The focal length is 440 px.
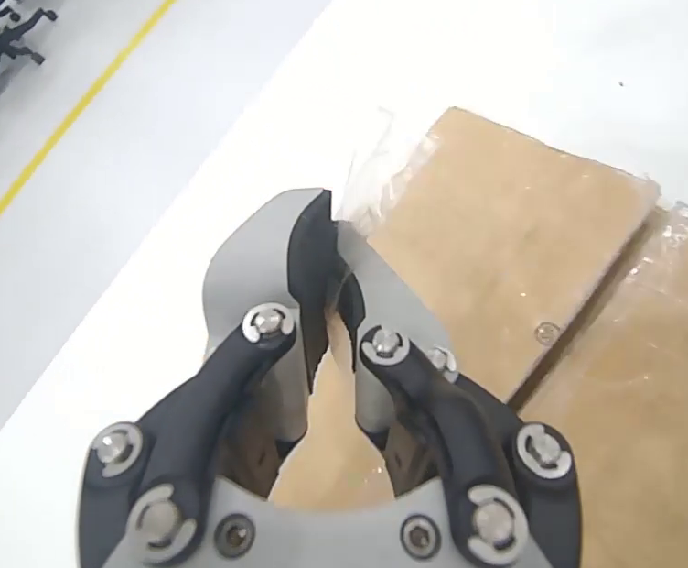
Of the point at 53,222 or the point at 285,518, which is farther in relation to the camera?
the point at 53,222

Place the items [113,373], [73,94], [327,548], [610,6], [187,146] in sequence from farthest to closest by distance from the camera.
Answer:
[73,94], [187,146], [113,373], [610,6], [327,548]

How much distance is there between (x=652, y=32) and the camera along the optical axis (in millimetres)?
376

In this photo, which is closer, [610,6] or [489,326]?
[489,326]

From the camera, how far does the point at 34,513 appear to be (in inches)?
19.36

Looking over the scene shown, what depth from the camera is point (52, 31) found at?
2.230 m

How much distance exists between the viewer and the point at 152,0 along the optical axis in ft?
6.331

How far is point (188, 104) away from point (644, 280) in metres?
1.700

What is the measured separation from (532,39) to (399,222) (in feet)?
1.077

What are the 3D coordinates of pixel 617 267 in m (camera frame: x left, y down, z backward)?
(-0.117, -0.007, -0.188)

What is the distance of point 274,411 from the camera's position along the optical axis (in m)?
0.097

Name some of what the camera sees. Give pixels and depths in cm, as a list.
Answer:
- cardboard box (586, 308): 18.8 cm

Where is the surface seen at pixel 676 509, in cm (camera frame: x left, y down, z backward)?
(-11.9, 8.1, -16.2)

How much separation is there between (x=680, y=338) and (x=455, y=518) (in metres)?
0.160

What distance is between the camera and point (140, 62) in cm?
178.5

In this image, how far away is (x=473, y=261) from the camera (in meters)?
0.213

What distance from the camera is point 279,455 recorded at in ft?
0.340

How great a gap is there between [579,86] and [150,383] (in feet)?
1.739
